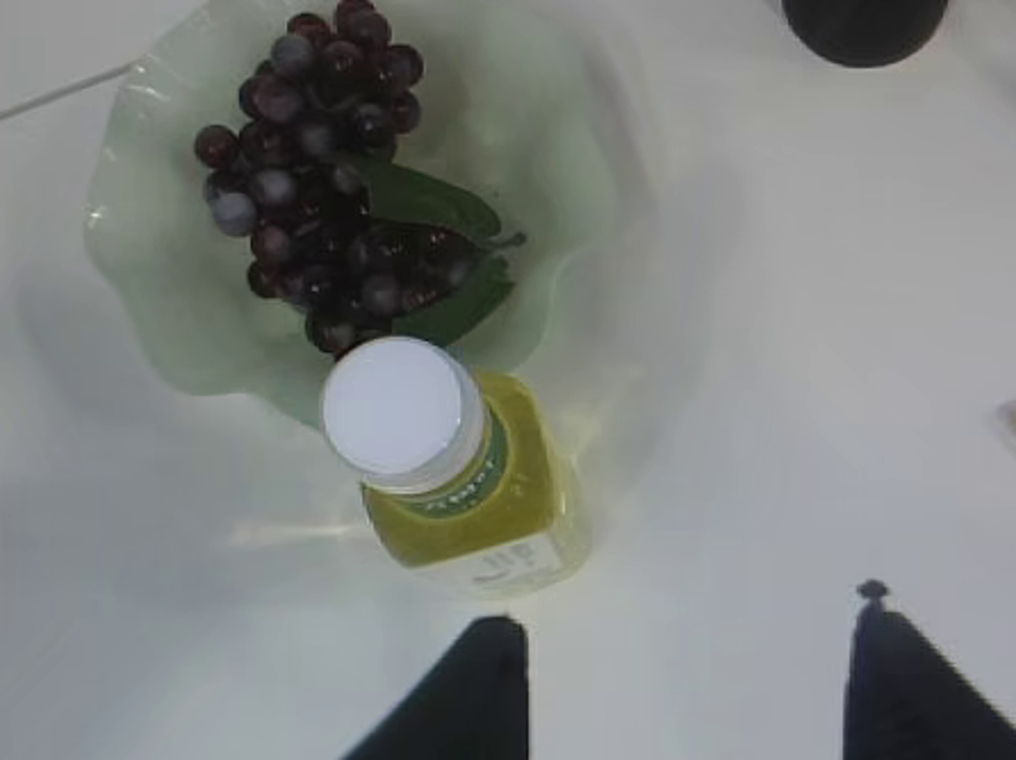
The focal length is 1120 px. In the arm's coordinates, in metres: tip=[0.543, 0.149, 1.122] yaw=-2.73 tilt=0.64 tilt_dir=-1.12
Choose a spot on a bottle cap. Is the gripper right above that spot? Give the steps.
Bottle cap: at (404, 412)
Going straight down, the gripper lands at: (697, 704)
Error right in the image ≈ -0.076 m
Error up in the image ≈ 0.073 m
Image right, in the arm's axes = (cos(yaw), sin(yaw)) = (cos(-2.73), sin(-2.73)) = (-0.916, -0.400)
Image up, in the arm's axes = (-sin(yaw), cos(yaw)) = (0.400, -0.916)
Move = error right · image right + error up · image up = -0.076 · (-0.916, -0.400) + 0.073 · (0.400, -0.916) = (0.099, -0.036) m
Target = tip + move = (0.543, 0.149) + (0.099, -0.036) = (0.642, 0.113) m
Length of the move = √(0.099² + (-0.036)²) = 0.105 m
Lined up (within 0.02 m)? 0.105 ≥ 0.02, so no
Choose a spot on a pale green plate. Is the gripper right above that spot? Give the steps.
Pale green plate: at (511, 130)
Going straight down, the gripper lands at: (697, 704)
Error right in the image ≈ -0.086 m
Error up in the image ≈ 0.257 m
Image right, in the arm's axes = (cos(yaw), sin(yaw)) = (cos(-2.73), sin(-2.73)) = (-0.916, -0.400)
Image up, in the arm's axes = (-sin(yaw), cos(yaw)) = (0.400, -0.916)
Move = error right · image right + error up · image up = -0.086 · (-0.916, -0.400) + 0.257 · (0.400, -0.916) = (0.182, -0.201) m
Target = tip + move = (0.543, 0.149) + (0.182, -0.201) = (0.725, -0.052) m
Length of the move = √(0.182² + (-0.201)²) = 0.271 m
Lined up (within 0.02 m)? 0.271 ≥ 0.02, so no
